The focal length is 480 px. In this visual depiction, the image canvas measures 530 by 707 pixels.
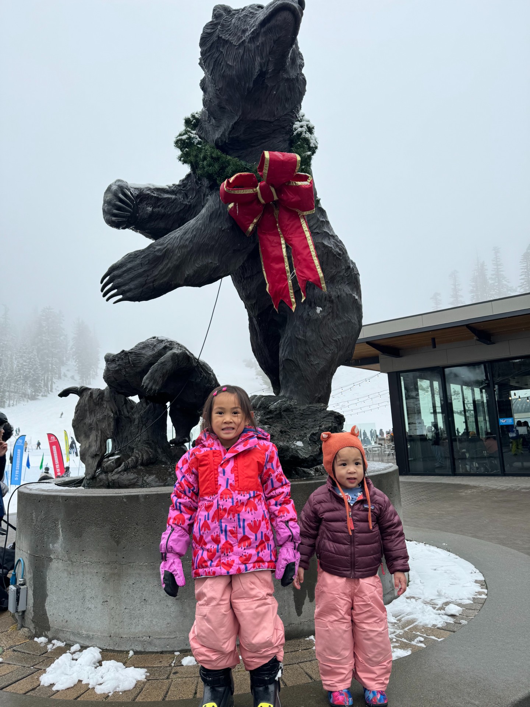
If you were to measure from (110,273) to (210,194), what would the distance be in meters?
0.89

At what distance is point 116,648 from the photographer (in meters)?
2.39

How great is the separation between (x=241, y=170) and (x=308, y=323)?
1089 millimetres

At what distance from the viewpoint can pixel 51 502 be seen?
263cm

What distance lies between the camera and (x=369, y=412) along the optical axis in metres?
50.2

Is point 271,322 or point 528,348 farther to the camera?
point 528,348

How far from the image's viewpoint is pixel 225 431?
1948 millimetres

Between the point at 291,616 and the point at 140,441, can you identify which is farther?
the point at 140,441

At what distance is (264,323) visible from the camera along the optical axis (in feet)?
12.0

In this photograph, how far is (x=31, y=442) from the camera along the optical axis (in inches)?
1161

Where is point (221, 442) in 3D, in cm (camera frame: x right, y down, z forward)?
(-18, 37, 199)

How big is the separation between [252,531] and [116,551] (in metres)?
1.01

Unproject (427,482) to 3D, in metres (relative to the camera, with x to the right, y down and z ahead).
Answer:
(3.62, 2.86, 10.77)

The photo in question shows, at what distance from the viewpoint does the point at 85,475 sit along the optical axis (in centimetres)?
319

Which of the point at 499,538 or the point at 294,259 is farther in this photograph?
the point at 499,538

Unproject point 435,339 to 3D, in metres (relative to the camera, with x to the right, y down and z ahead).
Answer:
(4.19, -0.35, 11.92)

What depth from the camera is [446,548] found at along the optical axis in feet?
14.1

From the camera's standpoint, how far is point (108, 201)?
3.21 metres

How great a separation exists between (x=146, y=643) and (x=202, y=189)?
2835 millimetres

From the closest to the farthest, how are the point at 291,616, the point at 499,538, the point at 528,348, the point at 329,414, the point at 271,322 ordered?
the point at 291,616 < the point at 329,414 < the point at 271,322 < the point at 499,538 < the point at 528,348

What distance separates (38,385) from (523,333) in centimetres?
5354

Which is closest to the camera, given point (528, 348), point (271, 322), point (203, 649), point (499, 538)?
point (203, 649)

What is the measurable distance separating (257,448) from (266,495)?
7.6 inches
